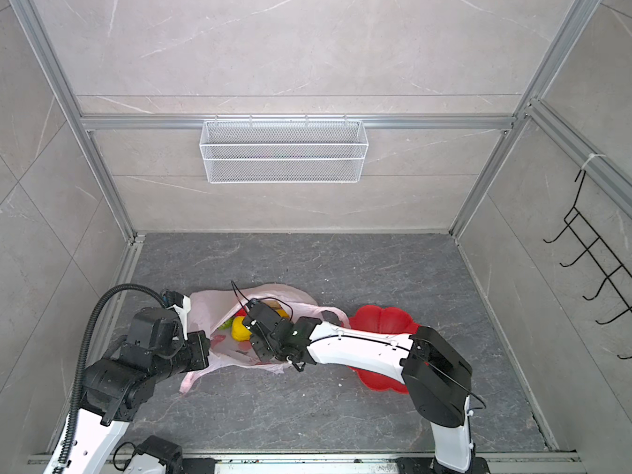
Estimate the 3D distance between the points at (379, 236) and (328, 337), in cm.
72.8
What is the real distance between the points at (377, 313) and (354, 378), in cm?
19.9
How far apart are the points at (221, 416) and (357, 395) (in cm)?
34.4
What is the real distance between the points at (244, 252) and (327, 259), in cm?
28.6
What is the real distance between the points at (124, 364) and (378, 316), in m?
0.705
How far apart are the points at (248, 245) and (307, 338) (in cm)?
63.6
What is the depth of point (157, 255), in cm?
116.9
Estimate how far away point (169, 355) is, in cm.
55.9
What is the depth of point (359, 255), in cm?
117.0
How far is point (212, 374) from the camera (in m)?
0.906
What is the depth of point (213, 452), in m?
0.798
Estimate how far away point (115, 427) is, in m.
0.435
